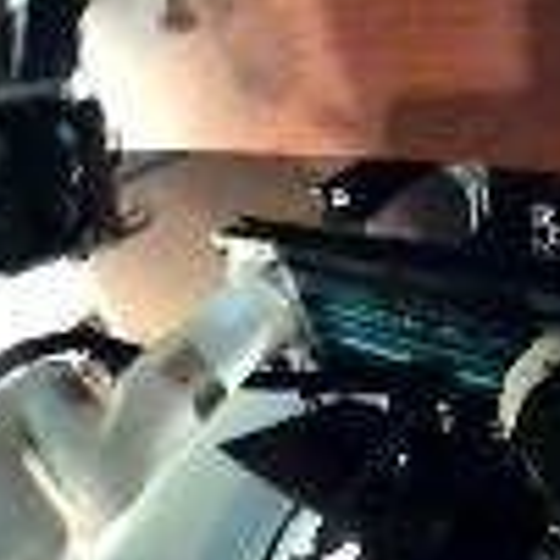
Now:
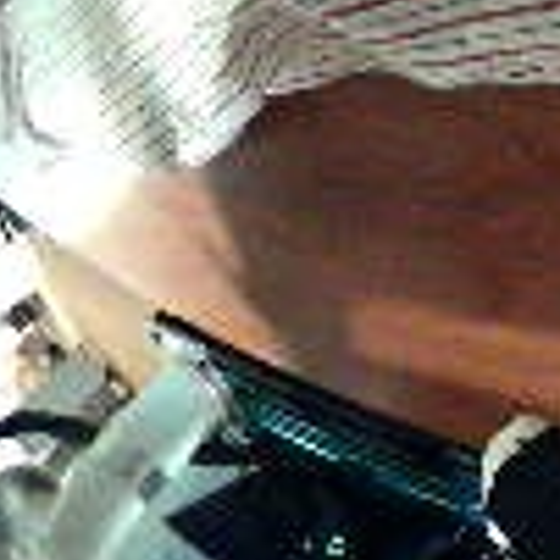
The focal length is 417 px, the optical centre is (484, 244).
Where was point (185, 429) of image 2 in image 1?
[246, 340]
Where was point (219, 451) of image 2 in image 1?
[278, 376]
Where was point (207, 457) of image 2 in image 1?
[266, 381]
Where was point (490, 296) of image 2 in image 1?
out of view
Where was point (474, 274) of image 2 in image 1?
out of view
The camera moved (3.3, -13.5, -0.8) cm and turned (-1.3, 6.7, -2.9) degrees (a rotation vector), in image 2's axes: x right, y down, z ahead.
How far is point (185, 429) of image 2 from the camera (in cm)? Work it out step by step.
In image 1: (246, 340)
Lens distortion: too large to triangulate
Estimated depth ≈ 38.8 cm
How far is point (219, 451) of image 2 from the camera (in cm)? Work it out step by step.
In image 1: (278, 376)
Lens distortion: too large to triangulate
Estimated depth ≈ 46.7 cm
